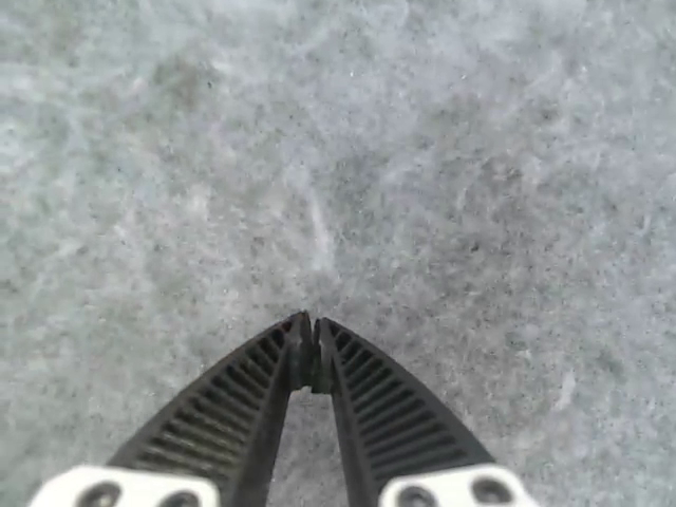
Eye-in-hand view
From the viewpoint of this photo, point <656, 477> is 166 mm away.
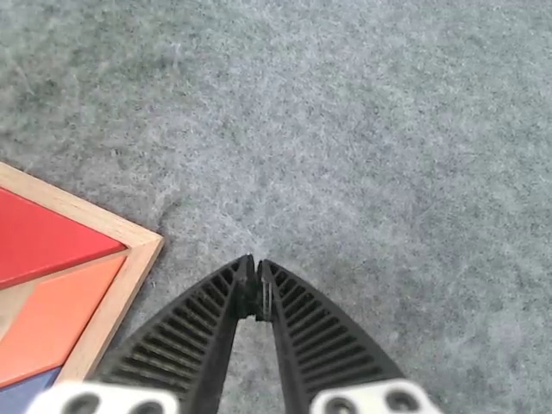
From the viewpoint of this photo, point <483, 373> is 188 mm away.
